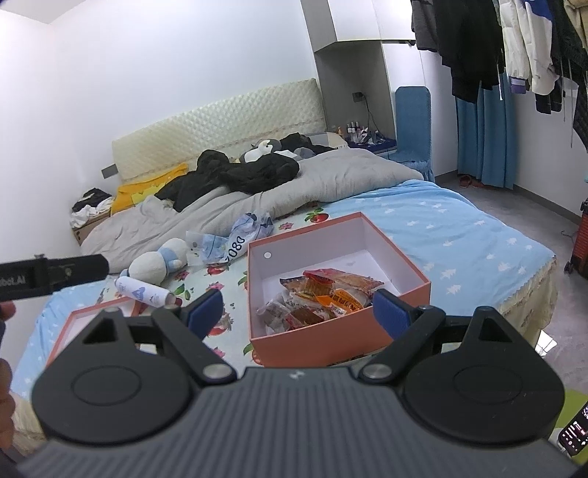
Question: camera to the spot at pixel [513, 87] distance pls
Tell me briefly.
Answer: The spot at pixel [513, 87] sits 139.5 centimeters from the camera.

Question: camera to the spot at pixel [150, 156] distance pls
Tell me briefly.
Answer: The spot at pixel [150, 156] sits 195.9 centimeters from the camera.

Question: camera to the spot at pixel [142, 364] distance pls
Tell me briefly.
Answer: The spot at pixel [142, 364] sits 5.2 centimeters from the camera.

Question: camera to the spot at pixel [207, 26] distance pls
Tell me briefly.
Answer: The spot at pixel [207, 26] sits 173.3 centimeters from the camera.

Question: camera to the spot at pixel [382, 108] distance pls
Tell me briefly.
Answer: The spot at pixel [382, 108] sits 200.5 centimeters from the camera.

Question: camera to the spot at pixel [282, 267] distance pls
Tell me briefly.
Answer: The spot at pixel [282, 267] sits 73.5 centimeters from the camera.

